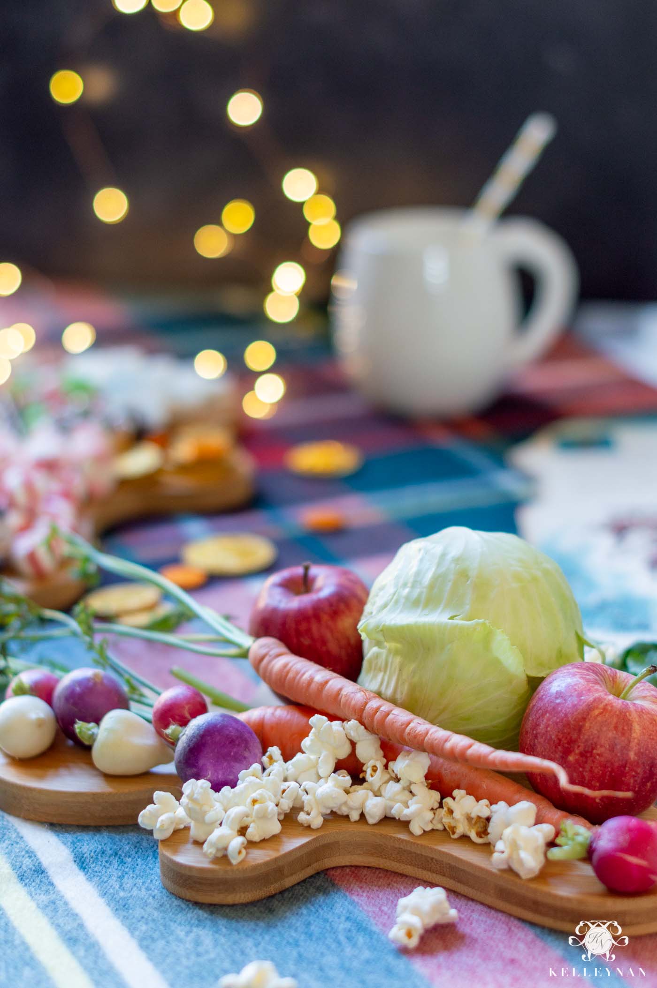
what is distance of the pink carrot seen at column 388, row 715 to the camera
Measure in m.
Maybe 0.857 m.
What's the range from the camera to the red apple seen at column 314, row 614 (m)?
The red apple seen at column 314, row 614 sits about 0.927 m away.
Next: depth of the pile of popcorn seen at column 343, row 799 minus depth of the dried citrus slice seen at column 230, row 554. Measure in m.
Something like -0.347 m.
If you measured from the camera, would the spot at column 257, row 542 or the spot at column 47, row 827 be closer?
The spot at column 47, row 827 is closer to the camera.
